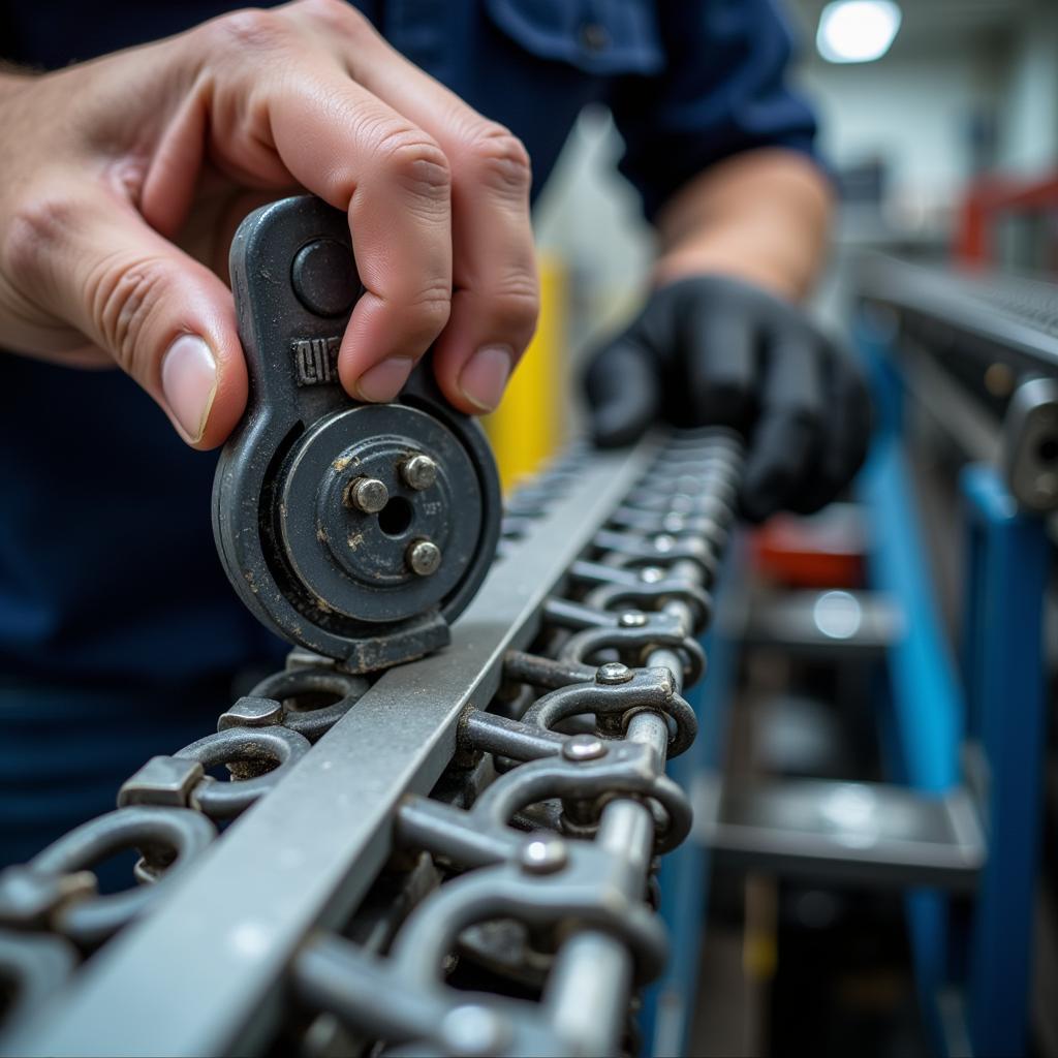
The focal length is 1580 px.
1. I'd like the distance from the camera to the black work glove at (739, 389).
Approximately 68.6 centimetres.
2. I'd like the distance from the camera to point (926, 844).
Approximately 67.9 centimetres.
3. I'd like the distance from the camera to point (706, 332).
Approximately 69.9 centimetres.
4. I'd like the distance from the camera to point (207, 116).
Approximately 48.2 centimetres.
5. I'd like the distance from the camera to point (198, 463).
Approximately 62.7 centimetres.
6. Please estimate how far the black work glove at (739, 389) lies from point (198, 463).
approx 23.2 centimetres
